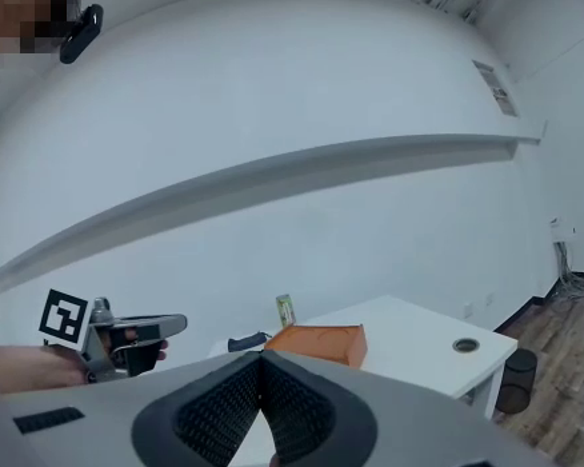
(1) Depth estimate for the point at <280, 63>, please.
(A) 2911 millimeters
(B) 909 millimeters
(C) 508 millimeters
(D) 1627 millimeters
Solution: B
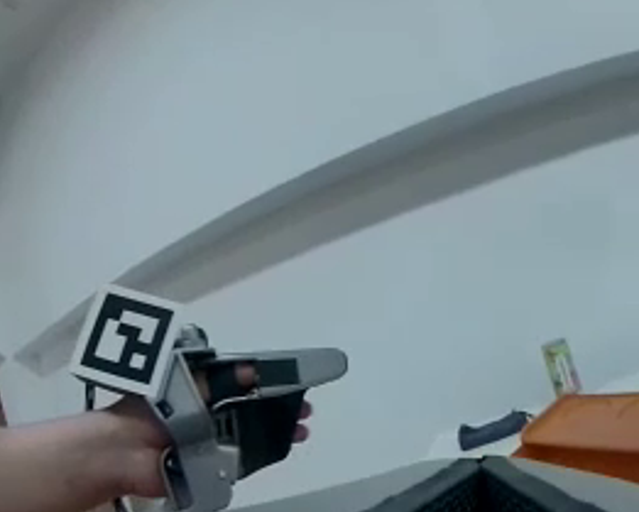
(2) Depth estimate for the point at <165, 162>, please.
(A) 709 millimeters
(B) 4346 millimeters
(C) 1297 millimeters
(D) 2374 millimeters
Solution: C
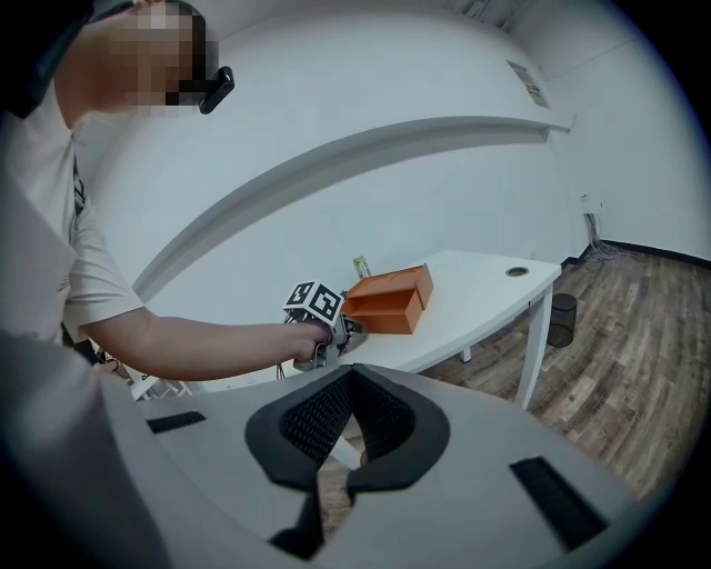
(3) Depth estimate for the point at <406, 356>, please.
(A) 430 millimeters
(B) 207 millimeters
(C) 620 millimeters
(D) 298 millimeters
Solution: D
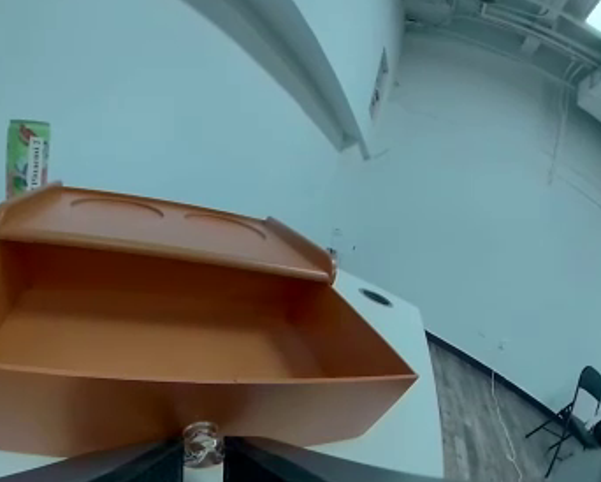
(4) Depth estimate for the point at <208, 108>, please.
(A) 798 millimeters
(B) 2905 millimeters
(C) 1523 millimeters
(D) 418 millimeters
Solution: A
